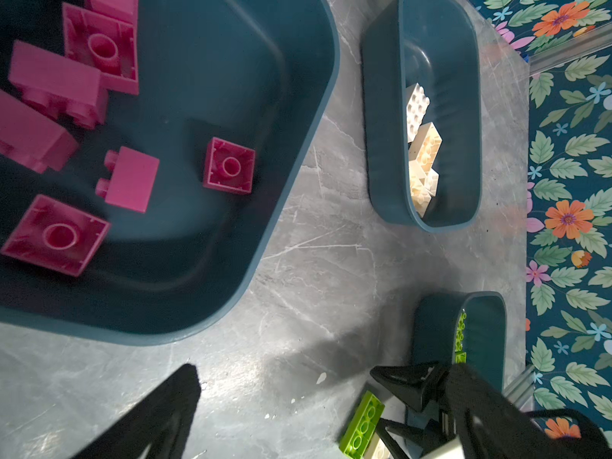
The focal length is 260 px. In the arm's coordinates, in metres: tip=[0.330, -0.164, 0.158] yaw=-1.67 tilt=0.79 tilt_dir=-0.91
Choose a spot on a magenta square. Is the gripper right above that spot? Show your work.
Magenta square: at (56, 238)
Where the gripper would land: (221, 306)
Error right in the image ≈ -0.092 m
Error up in the image ≈ 0.050 m
Image right, in the arm's axes = (cos(yaw), sin(yaw)) = (cos(-1.67), sin(-1.67)) = (-0.099, -0.995)
Image up, in the arm's axes = (-sin(yaw), cos(yaw)) = (0.995, -0.099)
Move = error right · image right + error up · image up = -0.092 · (-0.099, -0.995) + 0.050 · (0.995, -0.099) = (0.059, 0.087) m
Goal = tip + move = (0.330, -0.164) + (0.059, 0.087) = (0.389, -0.077) m
Distance to move = √(0.059² + 0.087²) = 0.105 m
Lined up (within 0.02 m)? 0.105 ≥ 0.02, so no
